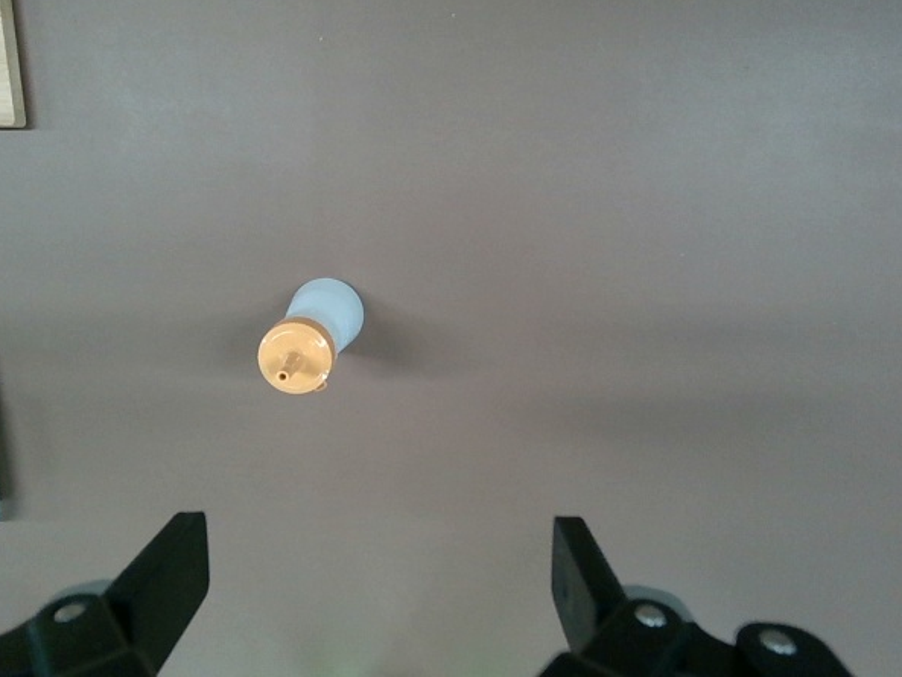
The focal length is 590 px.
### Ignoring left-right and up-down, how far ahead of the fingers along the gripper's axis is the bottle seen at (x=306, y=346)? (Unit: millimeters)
Close to 252 mm.

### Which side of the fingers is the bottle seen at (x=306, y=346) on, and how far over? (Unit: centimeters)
It's 6.9 cm to the left.

